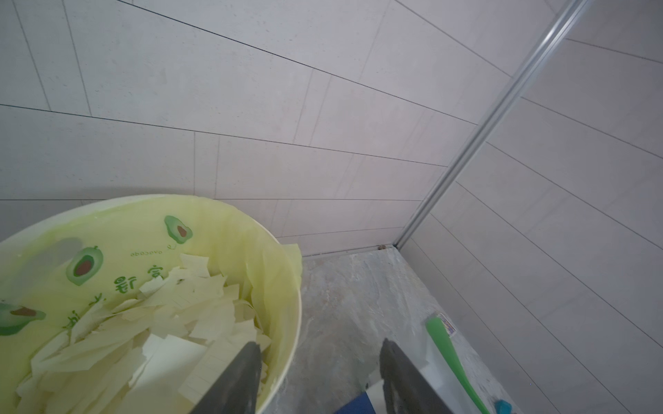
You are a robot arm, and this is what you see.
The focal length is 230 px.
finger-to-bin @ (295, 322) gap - 15.3 cm
